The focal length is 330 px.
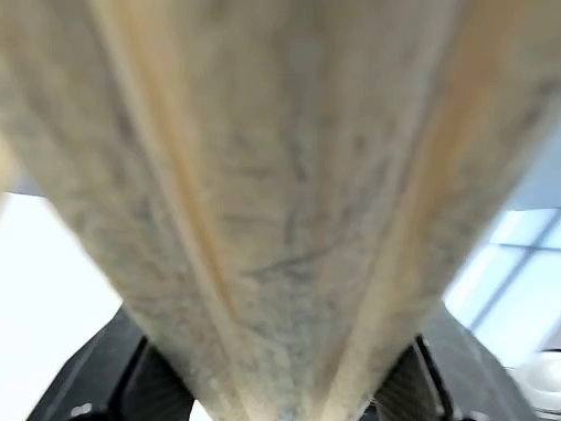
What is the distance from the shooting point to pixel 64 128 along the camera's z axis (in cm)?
3.4

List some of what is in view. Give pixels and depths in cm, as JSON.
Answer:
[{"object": "wooden leg", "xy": [273, 185], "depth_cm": 3.5}]

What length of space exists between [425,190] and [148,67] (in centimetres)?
3.0

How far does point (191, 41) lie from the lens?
2.9 centimetres

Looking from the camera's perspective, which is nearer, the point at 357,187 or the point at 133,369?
the point at 357,187

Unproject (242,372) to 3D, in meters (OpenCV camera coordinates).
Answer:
(-0.007, 0.030, 0.060)

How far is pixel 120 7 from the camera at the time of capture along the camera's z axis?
0.096ft

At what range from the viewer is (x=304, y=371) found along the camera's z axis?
0.190 ft

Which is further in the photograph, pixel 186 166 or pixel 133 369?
pixel 133 369

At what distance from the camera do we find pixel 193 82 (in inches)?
1.21

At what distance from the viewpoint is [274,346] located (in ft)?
0.176

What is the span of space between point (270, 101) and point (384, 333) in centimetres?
4.2

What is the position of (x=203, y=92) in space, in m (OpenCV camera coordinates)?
(-0.007, -0.010, 0.031)

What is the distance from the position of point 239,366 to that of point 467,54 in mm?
56

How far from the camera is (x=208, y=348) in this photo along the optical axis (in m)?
0.057

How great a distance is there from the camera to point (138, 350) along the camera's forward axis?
59 millimetres
